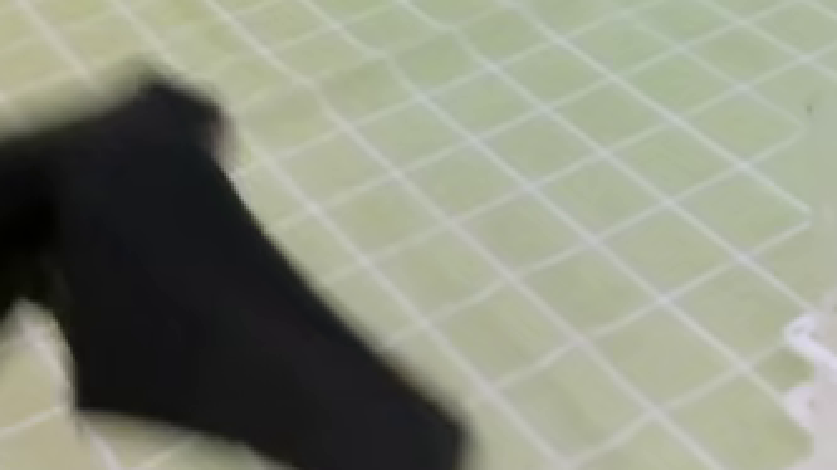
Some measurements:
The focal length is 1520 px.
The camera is 36.4 cm above the table.
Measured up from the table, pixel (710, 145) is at 0.0 cm.
